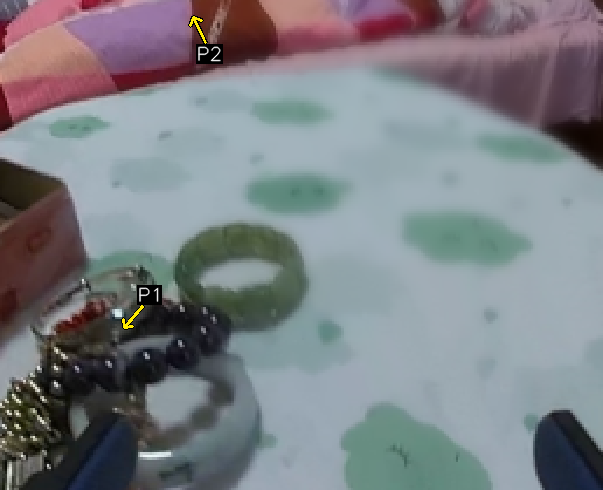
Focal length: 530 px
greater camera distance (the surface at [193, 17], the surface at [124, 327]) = the surface at [193, 17]
